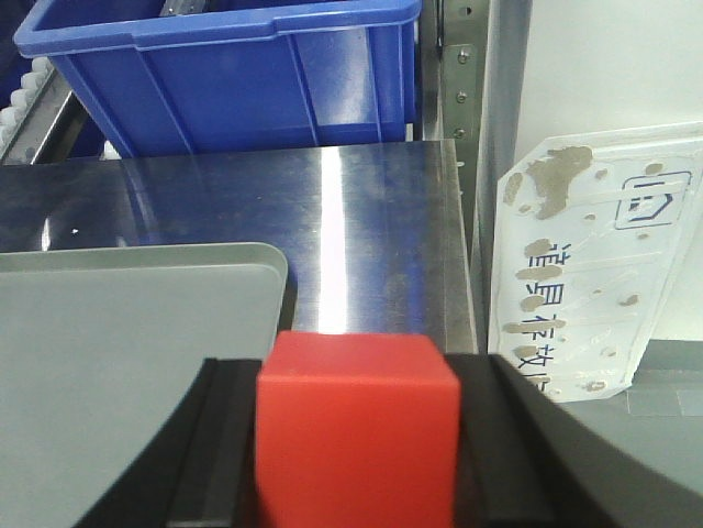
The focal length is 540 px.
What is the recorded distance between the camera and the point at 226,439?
8.8 centimetres

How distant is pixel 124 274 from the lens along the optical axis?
1.410ft

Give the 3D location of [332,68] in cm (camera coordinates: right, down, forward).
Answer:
(-1.5, -15.3, 47.9)

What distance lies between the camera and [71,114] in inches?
26.02

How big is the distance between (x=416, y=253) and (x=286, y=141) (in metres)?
0.21

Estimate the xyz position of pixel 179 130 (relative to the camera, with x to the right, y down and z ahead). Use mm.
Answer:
(-164, -111, 535)

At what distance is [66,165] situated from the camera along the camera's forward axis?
0.56 metres

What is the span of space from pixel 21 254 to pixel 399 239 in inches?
11.77

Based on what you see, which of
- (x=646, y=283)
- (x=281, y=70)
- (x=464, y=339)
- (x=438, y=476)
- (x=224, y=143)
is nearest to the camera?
(x=438, y=476)

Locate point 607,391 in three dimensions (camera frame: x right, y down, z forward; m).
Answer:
(0.520, 0.294, 1.122)

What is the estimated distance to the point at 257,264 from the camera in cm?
42.2

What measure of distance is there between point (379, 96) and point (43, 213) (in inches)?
12.79

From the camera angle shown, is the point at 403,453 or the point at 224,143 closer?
the point at 403,453

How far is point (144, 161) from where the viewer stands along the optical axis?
541 mm

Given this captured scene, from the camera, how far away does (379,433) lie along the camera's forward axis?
88mm

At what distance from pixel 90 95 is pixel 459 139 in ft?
1.33

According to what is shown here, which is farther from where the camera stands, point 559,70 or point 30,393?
point 559,70

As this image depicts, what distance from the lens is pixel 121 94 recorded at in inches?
19.95

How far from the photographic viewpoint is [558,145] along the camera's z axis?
736 millimetres

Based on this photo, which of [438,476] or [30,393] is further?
[30,393]

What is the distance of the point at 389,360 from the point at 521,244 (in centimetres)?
79.4

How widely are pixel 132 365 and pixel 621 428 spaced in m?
1.03

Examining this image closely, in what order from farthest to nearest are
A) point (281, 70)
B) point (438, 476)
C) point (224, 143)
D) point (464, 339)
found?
point (224, 143) > point (281, 70) > point (464, 339) > point (438, 476)
